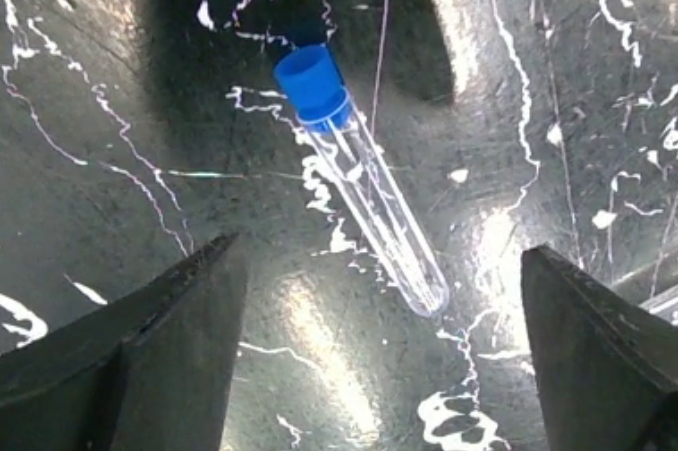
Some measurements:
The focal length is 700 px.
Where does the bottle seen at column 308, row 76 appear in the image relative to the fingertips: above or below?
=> Above.
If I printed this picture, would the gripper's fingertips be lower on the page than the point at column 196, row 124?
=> Yes.
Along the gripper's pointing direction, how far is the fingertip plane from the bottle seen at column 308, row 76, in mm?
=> 27 mm.
